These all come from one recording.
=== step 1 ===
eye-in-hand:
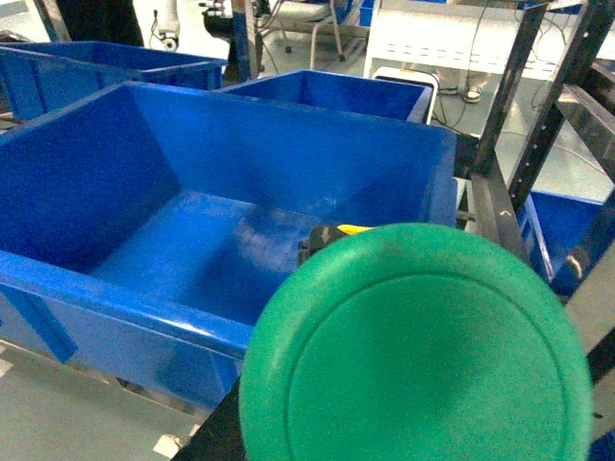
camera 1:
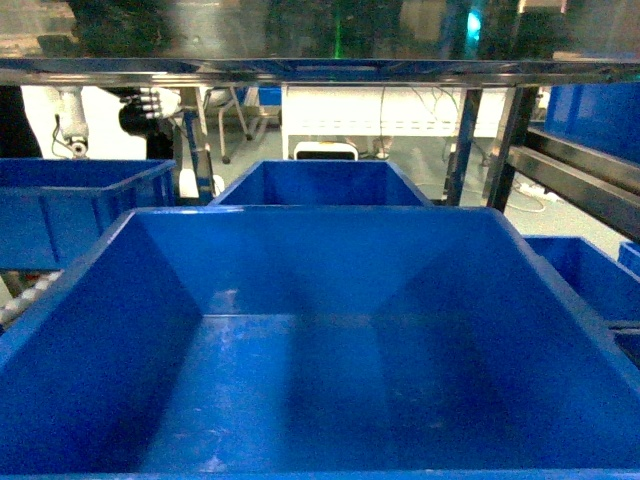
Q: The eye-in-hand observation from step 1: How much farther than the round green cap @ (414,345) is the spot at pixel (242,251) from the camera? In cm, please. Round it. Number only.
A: 46
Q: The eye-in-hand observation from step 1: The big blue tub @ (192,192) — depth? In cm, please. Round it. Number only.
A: 65
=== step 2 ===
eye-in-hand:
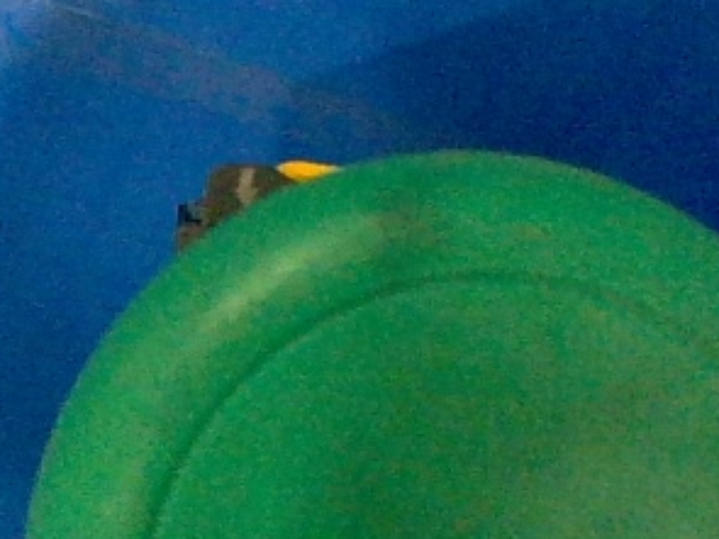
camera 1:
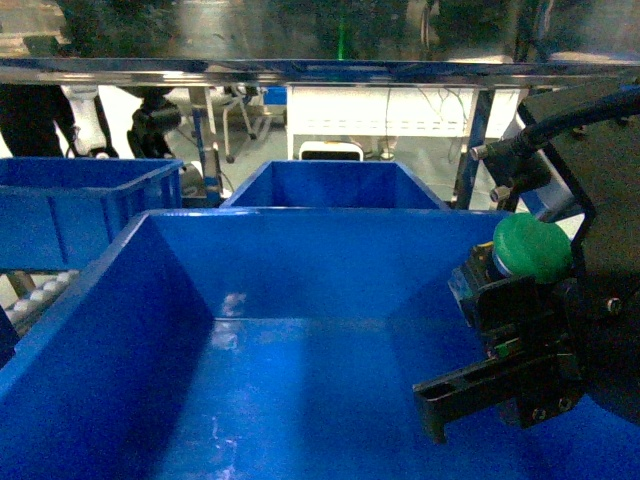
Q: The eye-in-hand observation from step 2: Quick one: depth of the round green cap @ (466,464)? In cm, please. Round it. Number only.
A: 8
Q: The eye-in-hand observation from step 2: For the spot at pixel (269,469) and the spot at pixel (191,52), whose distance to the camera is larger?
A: spot at pixel (191,52)
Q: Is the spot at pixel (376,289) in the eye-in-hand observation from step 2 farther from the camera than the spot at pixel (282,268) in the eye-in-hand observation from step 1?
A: no
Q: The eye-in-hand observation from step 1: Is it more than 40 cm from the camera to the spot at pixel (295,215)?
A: yes
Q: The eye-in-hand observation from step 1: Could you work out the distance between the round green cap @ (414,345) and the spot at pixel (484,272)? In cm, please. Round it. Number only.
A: 2
